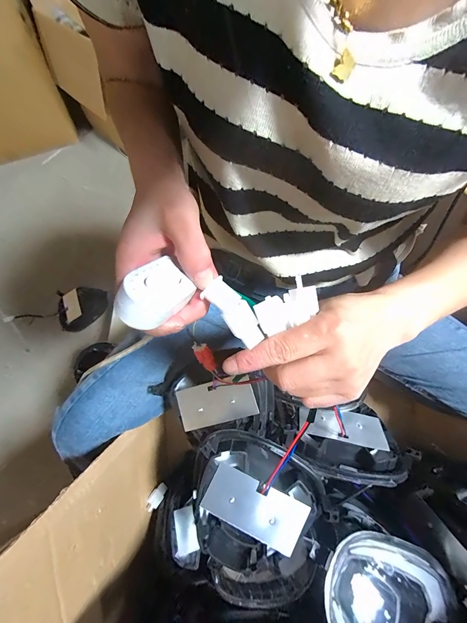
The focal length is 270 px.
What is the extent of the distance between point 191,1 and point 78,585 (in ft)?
1.596

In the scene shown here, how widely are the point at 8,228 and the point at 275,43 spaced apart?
1.611m

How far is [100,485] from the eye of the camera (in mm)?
303

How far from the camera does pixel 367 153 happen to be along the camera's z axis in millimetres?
171

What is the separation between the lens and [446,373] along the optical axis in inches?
14.30

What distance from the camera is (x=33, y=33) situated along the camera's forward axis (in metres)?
0.970

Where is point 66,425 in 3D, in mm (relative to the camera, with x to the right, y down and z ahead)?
(-204, 139, 335)

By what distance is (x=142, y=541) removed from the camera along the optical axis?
1.302ft

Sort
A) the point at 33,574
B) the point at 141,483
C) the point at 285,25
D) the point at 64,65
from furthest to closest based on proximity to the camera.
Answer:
the point at 64,65 → the point at 141,483 → the point at 33,574 → the point at 285,25

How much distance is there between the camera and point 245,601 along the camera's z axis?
0.307 m

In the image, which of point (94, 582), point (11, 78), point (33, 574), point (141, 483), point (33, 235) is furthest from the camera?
point (33, 235)

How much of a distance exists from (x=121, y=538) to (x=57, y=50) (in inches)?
60.10

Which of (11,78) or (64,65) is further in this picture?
(64,65)

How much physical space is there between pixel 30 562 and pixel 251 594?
0.231 meters

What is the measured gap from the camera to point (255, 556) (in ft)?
0.942

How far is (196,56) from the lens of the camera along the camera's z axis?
173 mm

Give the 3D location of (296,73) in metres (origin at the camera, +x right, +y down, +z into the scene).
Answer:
(0.036, -0.137, 0.158)

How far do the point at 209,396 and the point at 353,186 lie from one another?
271 millimetres

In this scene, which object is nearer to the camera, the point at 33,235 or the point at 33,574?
the point at 33,574

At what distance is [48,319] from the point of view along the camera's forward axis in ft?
2.833

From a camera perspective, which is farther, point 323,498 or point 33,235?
point 33,235

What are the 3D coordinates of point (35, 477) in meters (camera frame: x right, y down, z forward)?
(-0.504, 0.422, 0.698)

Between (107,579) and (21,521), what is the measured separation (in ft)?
1.696
